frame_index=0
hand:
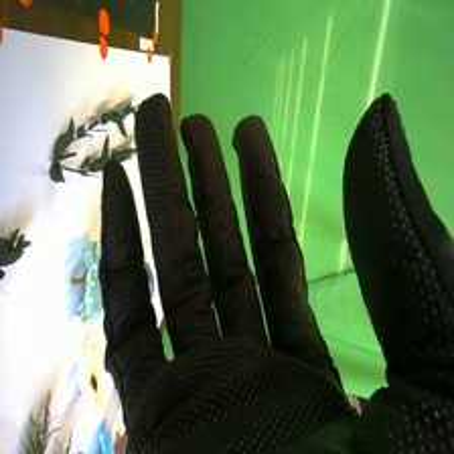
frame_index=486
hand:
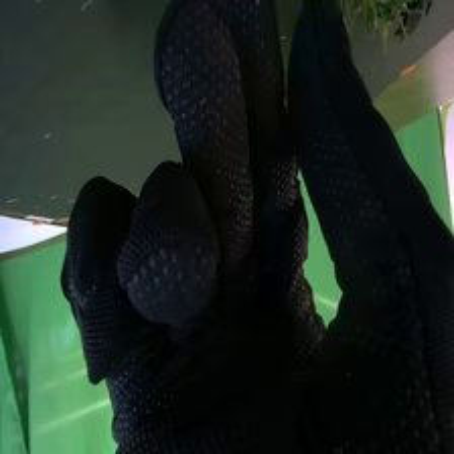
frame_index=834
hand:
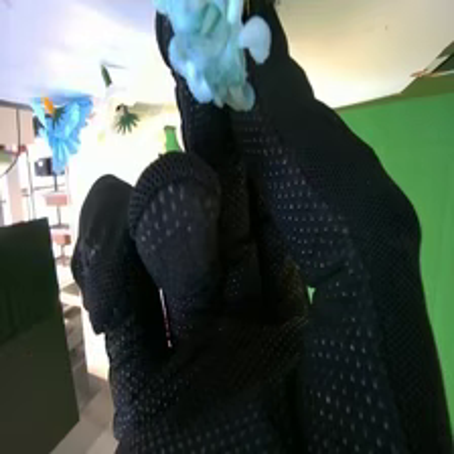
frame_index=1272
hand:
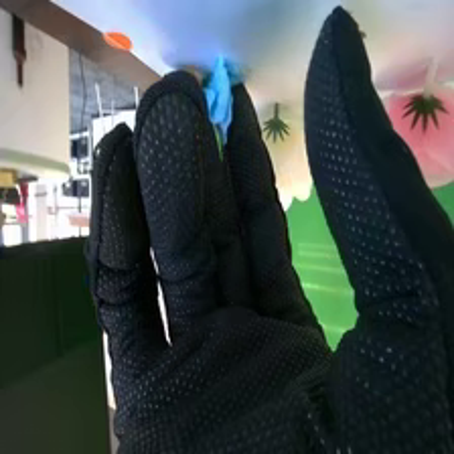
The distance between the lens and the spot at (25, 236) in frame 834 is 56.5 cm.
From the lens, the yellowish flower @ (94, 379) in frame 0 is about 28.5 cm away.
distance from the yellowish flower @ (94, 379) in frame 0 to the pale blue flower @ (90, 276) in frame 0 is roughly 8.3 cm
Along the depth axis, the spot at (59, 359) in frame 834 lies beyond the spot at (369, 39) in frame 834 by 47.8 cm.
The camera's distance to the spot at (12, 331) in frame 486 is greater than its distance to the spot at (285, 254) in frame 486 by 65.4 cm.
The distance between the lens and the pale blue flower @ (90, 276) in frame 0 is 25.5 cm.
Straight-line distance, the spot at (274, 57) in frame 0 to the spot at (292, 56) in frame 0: 4.7 cm.
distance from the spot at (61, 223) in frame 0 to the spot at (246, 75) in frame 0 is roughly 51.4 cm
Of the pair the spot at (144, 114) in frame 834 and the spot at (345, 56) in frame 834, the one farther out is the spot at (144, 114) in frame 834.
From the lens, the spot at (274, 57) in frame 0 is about 60.7 cm away.
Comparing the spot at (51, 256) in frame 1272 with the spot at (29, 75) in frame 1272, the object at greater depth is the spot at (29, 75) in frame 1272.
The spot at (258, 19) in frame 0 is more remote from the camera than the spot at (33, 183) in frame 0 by 41.3 cm.
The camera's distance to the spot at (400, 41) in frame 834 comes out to 15.1 cm.
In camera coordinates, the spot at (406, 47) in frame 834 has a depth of 16.2 cm.
